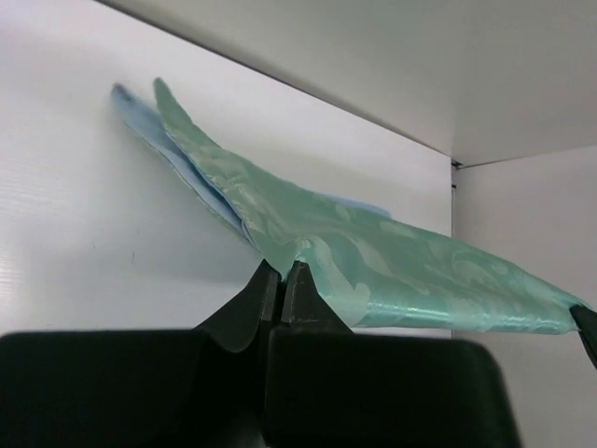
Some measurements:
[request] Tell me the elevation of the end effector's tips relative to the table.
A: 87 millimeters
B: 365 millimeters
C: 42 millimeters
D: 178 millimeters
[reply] B
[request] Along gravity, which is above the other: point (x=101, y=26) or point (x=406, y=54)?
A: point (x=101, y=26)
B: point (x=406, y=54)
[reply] B
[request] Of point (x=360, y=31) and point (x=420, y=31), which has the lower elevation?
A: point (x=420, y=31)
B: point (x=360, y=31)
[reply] B
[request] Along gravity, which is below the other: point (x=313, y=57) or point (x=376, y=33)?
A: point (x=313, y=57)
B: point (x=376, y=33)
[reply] A
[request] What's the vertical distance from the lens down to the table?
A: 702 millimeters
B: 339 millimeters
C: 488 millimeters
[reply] C
